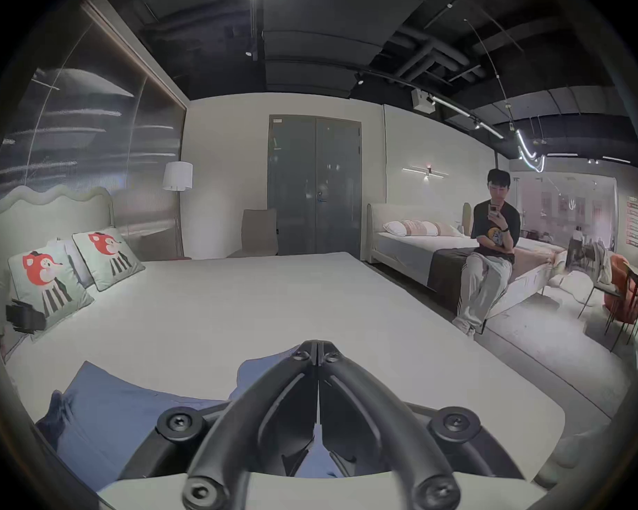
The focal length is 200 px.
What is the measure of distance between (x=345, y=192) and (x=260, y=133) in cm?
156.4

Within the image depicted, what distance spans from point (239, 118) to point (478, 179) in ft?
16.304

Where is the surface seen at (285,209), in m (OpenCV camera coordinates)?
(-0.491, -0.661, 2.787)

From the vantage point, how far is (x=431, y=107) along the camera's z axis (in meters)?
2.645

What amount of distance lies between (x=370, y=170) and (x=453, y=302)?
2.361m

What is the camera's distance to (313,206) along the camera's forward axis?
9.393 feet

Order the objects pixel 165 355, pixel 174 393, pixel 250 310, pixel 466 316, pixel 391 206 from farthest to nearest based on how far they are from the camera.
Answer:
pixel 391 206
pixel 466 316
pixel 250 310
pixel 165 355
pixel 174 393

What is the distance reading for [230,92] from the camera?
220.4 cm

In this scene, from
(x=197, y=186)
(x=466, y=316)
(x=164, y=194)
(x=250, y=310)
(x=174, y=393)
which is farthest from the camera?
(x=197, y=186)

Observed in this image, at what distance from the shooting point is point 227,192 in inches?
100.33

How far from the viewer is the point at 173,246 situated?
7.242 feet

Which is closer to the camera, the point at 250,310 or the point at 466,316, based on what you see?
the point at 250,310

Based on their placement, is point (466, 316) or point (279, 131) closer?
point (466, 316)

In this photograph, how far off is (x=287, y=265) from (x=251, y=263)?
0.235 metres

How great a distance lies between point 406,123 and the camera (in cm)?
280.1

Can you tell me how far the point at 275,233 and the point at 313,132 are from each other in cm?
178.1

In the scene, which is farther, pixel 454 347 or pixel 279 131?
pixel 279 131

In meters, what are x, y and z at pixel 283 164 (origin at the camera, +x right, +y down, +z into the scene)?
(-0.518, -1.306, 2.639)

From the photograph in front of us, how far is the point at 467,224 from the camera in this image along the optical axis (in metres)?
3.334

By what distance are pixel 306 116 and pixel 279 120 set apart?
1.349ft

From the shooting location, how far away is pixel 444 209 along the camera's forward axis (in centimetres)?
326.3

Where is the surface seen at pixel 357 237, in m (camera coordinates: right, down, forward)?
(0.613, -0.276, 3.111)
